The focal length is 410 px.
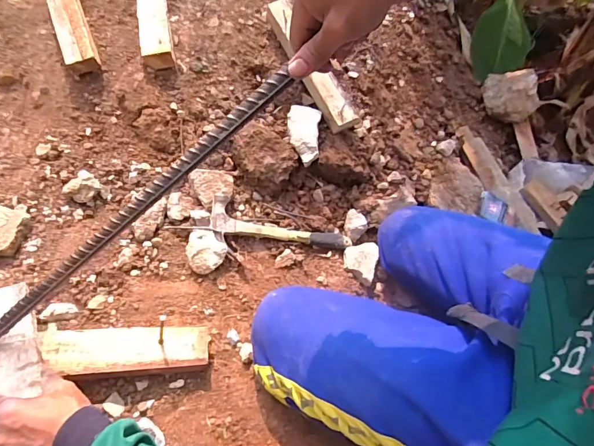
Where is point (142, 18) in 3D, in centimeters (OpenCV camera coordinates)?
(-31.5, -41.6, 80.2)

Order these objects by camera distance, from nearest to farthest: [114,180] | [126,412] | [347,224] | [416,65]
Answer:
1. [126,412]
2. [114,180]
3. [347,224]
4. [416,65]

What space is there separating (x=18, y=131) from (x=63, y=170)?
148 mm

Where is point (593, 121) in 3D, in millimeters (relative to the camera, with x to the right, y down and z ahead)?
(813, -279, 1190)

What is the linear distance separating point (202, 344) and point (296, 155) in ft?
1.319

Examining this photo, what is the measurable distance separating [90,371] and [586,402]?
1.694 ft

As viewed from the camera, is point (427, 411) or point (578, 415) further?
point (427, 411)

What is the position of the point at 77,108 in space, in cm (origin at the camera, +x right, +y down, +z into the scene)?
(-42.0, -21.9, 74.3)

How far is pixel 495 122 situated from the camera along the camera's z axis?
1.120 meters

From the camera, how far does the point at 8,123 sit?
747mm

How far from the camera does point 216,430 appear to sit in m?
0.537

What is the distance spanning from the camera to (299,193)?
817mm

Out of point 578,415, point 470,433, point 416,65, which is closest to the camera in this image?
point 578,415

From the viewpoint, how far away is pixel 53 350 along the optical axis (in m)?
0.507

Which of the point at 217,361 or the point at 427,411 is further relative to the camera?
the point at 217,361

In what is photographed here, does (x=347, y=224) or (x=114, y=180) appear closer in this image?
(x=114, y=180)

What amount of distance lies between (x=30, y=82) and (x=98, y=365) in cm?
59.3

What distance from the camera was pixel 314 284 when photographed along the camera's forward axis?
0.740 m

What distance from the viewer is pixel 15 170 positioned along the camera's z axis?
0.682 m

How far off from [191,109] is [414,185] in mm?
498

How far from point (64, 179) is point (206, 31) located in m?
0.435

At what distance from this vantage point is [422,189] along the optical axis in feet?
2.979

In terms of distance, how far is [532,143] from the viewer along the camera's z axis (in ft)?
3.627
